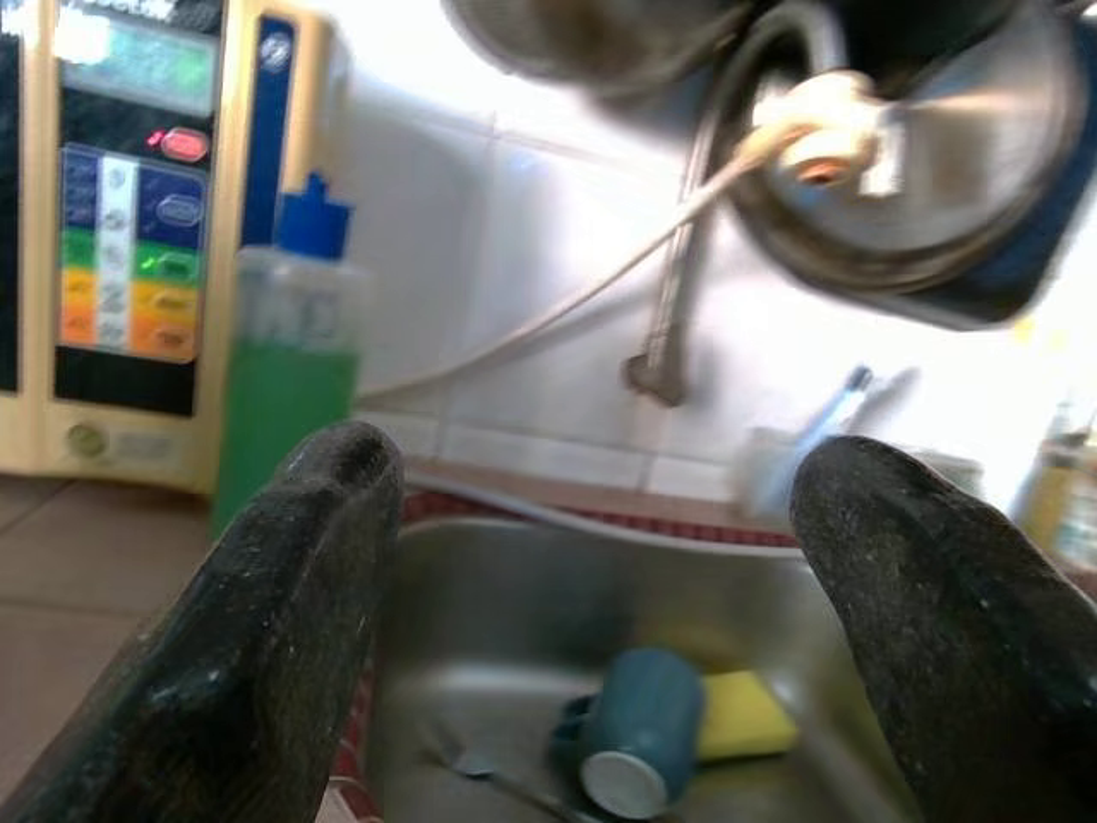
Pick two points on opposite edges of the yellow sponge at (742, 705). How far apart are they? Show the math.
Real span ≈ 6.7 cm
Edge pixels: (738, 673), (748, 755)
Span in the image = √((748 - 738)² + (755 - 673)²) = 83 px
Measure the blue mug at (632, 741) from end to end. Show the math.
Real span ≈ 11.3 cm
Edge pixels: (583, 788), (700, 679)
Span in the image = √((700 - 583)² + (788 - 679)²) = 160 px
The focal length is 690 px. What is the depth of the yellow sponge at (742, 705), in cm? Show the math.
Depth = focal length · real span / span in the image = 690 · 6.7 / 83 = 55.7 cm
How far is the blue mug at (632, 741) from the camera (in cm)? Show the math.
Depth = focal length · real span / span in the image = 690 · 11.3 / 160 = 48.7 cm
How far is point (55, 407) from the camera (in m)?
0.360
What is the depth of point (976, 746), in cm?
6.5
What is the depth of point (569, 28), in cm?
43.0
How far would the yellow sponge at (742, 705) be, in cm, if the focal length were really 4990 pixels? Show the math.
Depth = focal length · real span / span in the image = 4990 · 6.7 / 83 = 402.8 cm
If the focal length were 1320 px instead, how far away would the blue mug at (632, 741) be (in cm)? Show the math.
Depth = focal length · real span / span in the image = 1320 · 11.3 / 160 = 93.2 cm
